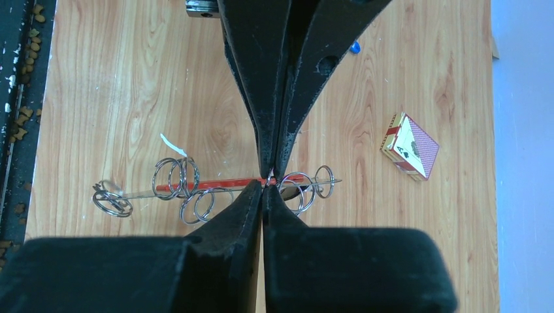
### distance from camera to the card box located at 409,145?
~41.0 cm

### Before I do anything, I need to know how wide the card box located at 409,145 is.
~9.5 cm

